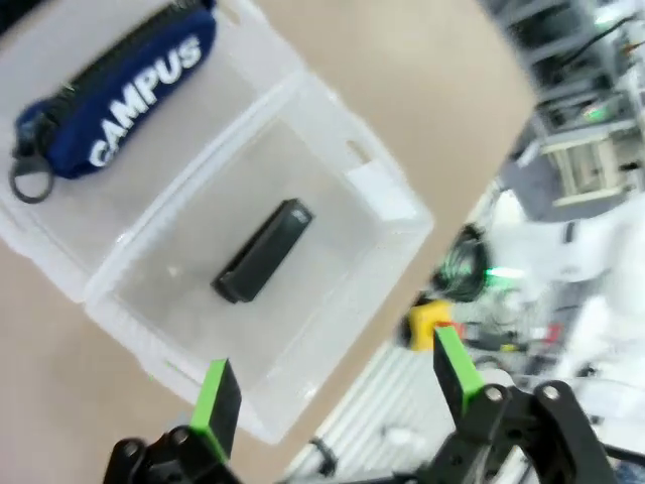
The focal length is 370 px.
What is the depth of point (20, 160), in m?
0.222
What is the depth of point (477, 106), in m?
0.507
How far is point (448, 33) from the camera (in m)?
0.479
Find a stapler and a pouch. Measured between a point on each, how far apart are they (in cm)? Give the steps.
Stapler: at (263, 253), depth ≈ 36.3 cm
Pouch: at (116, 96), depth ≈ 25.4 cm
Difference across the image ≈ 17.4 cm
Depth difference = 36.3 - 25.4 = 10.9 cm
Straight-line distance = √(difference across the image² + depth difference²) = √(17.4² + 10.9²) = 20.5 cm
